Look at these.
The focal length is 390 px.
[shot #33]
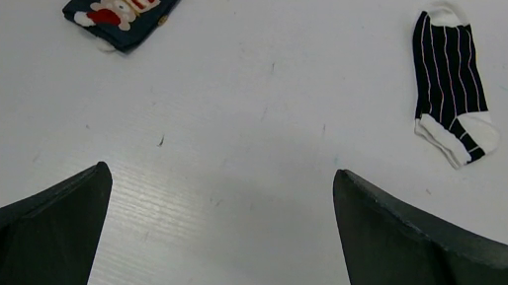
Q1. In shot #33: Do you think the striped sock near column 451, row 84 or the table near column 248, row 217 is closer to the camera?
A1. The table

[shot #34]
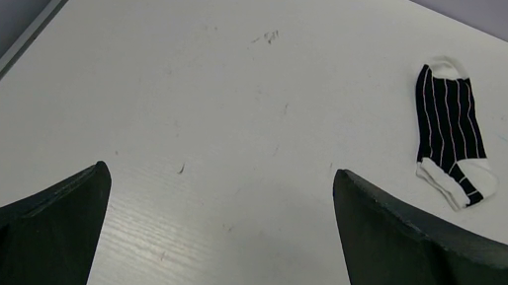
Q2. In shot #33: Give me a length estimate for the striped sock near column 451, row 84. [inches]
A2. About 7.4 inches

